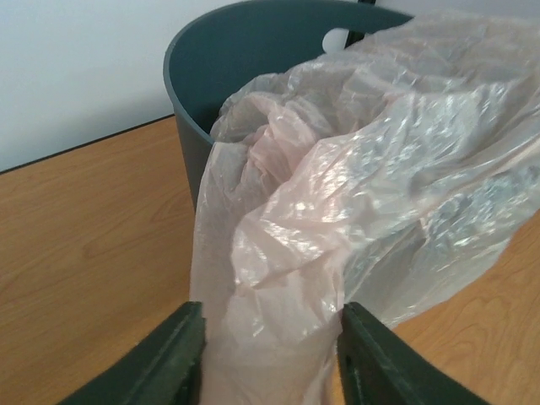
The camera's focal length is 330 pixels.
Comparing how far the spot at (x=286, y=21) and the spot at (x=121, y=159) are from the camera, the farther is the spot at (x=121, y=159).
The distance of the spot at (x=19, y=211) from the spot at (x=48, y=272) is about 0.113 metres.
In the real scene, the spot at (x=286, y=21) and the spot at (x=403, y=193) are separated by 0.201 metres, point to point.
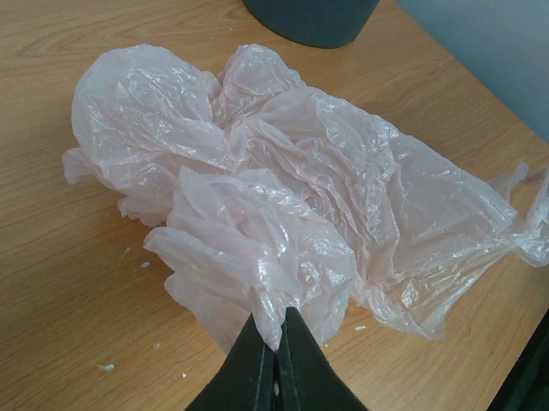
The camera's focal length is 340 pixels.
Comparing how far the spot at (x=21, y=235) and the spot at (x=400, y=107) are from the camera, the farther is the spot at (x=400, y=107).
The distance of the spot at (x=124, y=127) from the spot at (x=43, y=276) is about 0.133 metres.
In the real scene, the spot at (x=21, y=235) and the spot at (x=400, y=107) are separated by 0.442 metres, point to point.
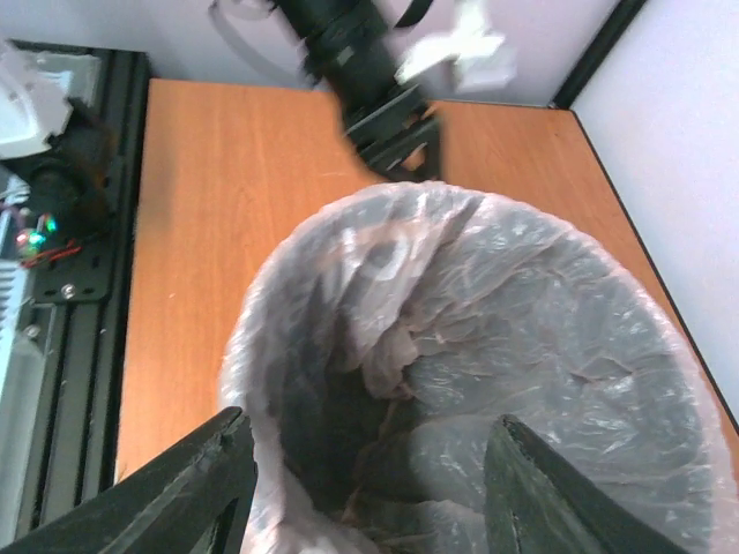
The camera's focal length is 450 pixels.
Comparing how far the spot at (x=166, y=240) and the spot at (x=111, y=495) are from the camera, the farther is the spot at (x=166, y=240).
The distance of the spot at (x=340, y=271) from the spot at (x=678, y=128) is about 0.638 metres.
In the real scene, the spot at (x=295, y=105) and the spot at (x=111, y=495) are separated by 0.679 metres, point to point.
